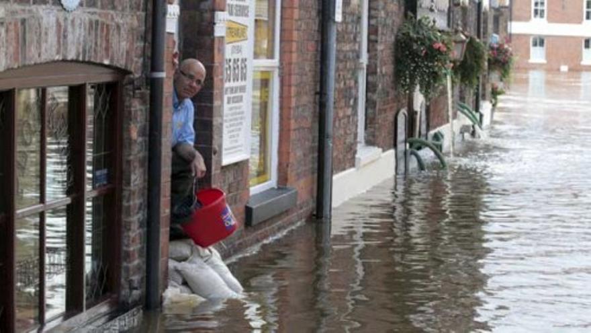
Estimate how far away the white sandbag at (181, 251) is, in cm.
994.5
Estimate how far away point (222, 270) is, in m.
10.14
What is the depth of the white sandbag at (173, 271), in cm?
982.0
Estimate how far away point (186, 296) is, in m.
9.58
